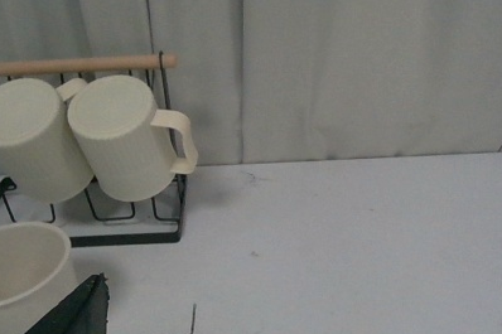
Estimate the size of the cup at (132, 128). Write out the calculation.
Actual size ≈ 11.6 cm
Endpoints: (106, 77), (163, 189)
Size in pixels = √((163 − 106)² + (189 − 77)²) = 126 px
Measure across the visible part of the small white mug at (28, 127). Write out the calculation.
Actual size ≈ 11.3 cm
Endpoints: (20, 80), (41, 200)
Size in pixels = √((41 − 20)² + (200 − 80)²) = 122 px
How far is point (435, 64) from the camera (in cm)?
56.9
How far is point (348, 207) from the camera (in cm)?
56.8
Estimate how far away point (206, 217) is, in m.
0.558
